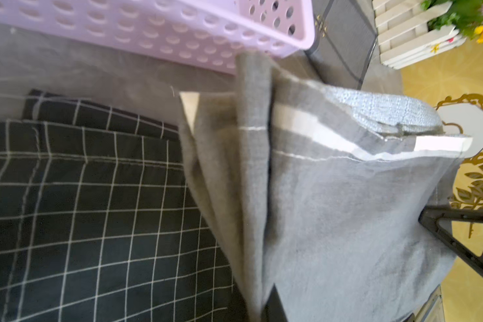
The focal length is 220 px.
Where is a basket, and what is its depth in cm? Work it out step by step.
Position in the image: (184, 17)
Edge pixels: (0, 22), (313, 22)
Size in pixels = 313 - 0 = 313 px
True size: about 20.9 cm
Depth = focal length * true size / size in pixels = 220 * 20.9 / 313 = 14.7 cm
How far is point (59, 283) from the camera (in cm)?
12.8
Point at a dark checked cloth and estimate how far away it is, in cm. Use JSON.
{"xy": [92, 275], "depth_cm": 14.0}
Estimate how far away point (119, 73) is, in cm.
16.9
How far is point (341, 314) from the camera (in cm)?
17.3
